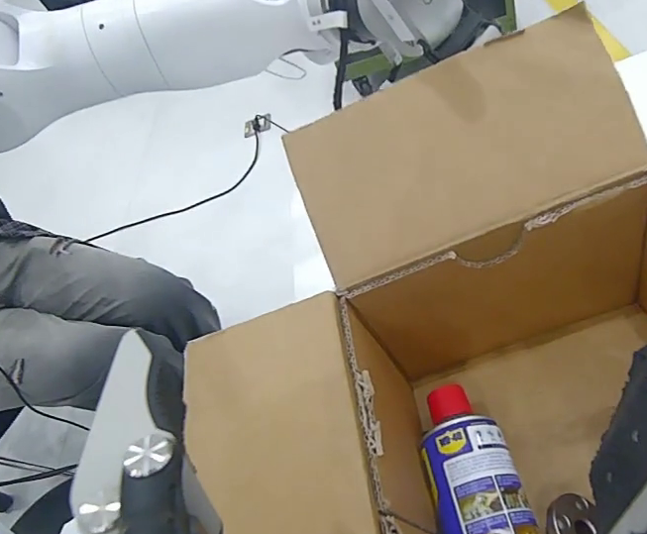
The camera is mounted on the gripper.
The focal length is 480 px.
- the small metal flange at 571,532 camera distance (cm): 27.9
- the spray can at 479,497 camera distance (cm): 29.0
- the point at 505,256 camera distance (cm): 32.5
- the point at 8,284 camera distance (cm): 91.0
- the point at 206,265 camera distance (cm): 166.3
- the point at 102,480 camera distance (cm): 8.5
